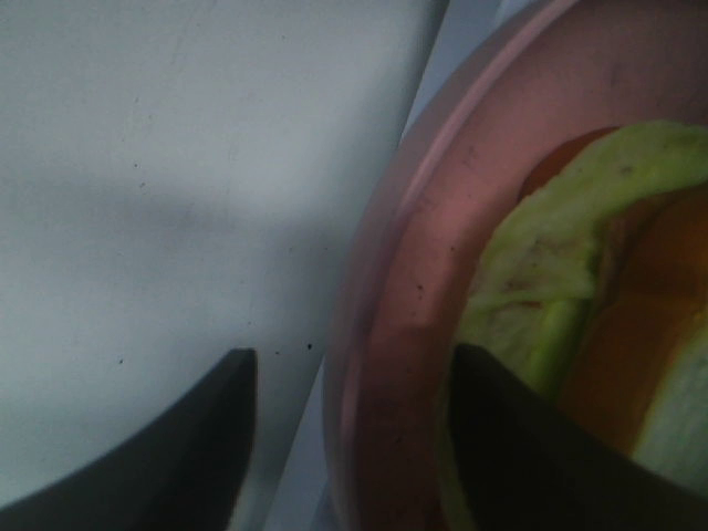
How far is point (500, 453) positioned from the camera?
0.299ft

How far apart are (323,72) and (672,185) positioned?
0.109 m

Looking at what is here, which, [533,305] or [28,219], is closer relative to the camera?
[533,305]

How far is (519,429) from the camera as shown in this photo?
84 millimetres

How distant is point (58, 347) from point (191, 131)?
8.1 centimetres

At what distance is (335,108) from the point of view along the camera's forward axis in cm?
19.0

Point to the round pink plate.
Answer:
(387, 278)

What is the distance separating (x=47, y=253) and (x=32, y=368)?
38mm

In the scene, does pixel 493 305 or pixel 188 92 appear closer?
pixel 493 305

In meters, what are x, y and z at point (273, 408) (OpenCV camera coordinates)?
(-0.031, 0.063, 0.212)

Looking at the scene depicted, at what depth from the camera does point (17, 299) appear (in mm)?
168

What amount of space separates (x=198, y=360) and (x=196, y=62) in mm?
100

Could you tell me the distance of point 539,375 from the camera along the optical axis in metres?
0.140

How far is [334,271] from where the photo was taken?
20.7cm

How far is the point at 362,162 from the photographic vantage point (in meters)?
0.199

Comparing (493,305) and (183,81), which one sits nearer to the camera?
(493,305)

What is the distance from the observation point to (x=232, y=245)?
7.47 inches

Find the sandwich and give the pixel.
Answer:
[575, 278]

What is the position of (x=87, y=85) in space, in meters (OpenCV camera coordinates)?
(-0.077, -0.045, 0.161)
